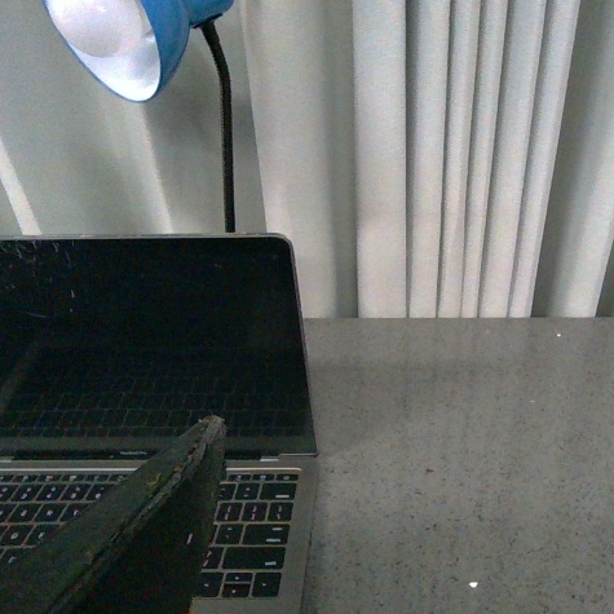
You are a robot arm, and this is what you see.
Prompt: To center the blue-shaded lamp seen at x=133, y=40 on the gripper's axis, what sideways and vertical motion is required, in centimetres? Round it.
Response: left: 19 cm, up: 6 cm

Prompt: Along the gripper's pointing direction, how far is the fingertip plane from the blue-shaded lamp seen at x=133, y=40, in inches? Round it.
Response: 13 in

